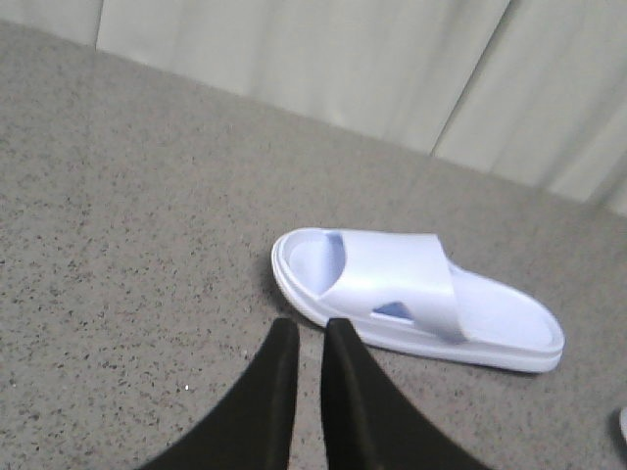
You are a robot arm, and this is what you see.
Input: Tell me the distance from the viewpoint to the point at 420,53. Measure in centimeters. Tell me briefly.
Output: Looking through the camera, the point at 420,53 is about 58.0 cm away.
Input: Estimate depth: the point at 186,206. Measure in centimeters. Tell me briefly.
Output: From the viewpoint of this photo, the point at 186,206 is 38.8 cm away.
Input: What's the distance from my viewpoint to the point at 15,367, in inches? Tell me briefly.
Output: Looking through the camera, the point at 15,367 is about 9.6 in away.
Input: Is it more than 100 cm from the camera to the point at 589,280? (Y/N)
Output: N
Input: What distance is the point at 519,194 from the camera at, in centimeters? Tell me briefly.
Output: The point at 519,194 has a depth from the camera of 65.9 cm.
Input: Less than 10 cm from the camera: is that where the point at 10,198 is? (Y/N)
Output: N
